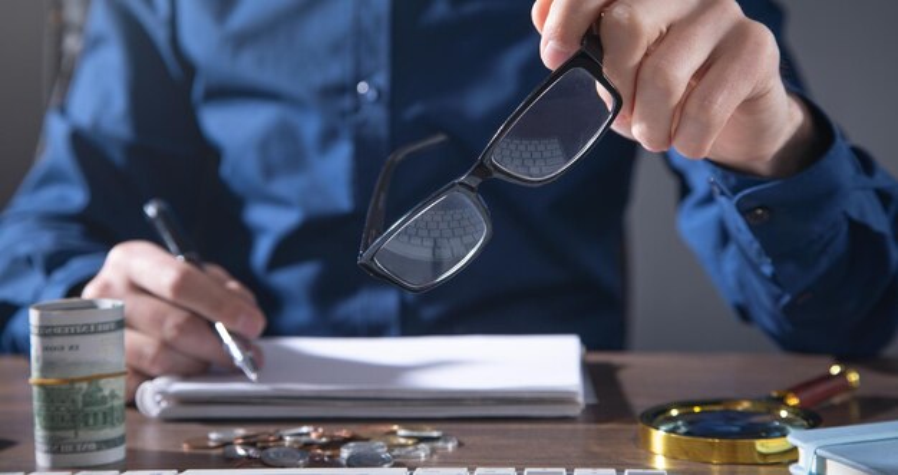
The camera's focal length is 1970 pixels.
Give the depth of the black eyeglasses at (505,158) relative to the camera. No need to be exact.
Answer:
about 98 cm
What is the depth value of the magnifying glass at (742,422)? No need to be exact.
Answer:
about 102 cm
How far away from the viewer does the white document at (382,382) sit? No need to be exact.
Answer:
about 112 cm
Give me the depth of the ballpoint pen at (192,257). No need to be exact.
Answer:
about 122 cm
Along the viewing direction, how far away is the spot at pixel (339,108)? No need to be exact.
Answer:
about 143 cm
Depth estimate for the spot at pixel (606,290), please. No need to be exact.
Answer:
about 143 cm
